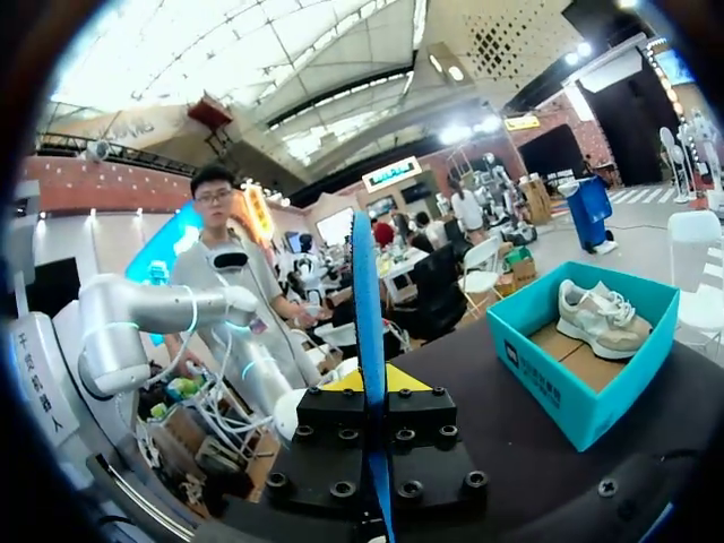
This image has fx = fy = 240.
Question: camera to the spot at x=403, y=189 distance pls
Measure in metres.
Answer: Close to 6.58 meters.

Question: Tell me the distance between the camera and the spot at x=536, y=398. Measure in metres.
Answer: 0.34 meters from the camera.

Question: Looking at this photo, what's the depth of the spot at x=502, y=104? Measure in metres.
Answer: That's 4.41 meters.

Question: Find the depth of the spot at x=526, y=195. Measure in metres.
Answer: It's 3.91 meters away.

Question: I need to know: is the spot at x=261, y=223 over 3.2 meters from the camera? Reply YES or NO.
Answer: YES

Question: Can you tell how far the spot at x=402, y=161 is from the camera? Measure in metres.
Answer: About 6.33 meters from the camera.

